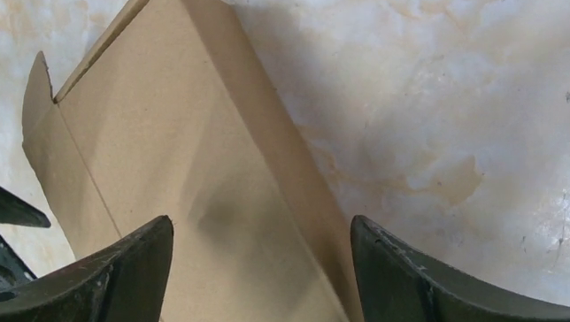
Query: What's the depth of the spot at (313, 234) in this frame (millimeters)?
Result: ~141 mm.
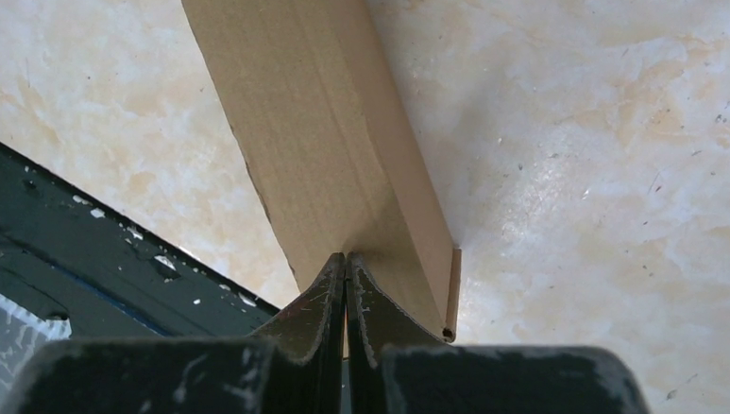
Query: What's the depth of the spot at (304, 105) in this frame (millimeters)?
Result: ~142 mm.
